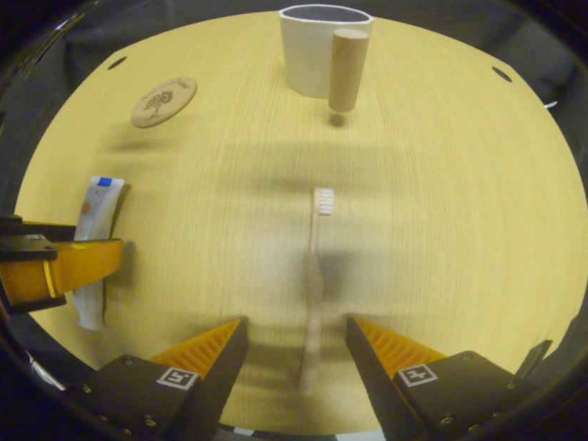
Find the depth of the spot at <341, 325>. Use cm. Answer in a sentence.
That's 14.6 cm.
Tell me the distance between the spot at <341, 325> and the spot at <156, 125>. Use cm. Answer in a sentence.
They're about 28.1 cm apart.
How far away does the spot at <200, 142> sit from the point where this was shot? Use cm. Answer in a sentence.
I'd estimate 18.8 cm.
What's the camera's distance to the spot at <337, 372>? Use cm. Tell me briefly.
Roughly 13.6 cm.
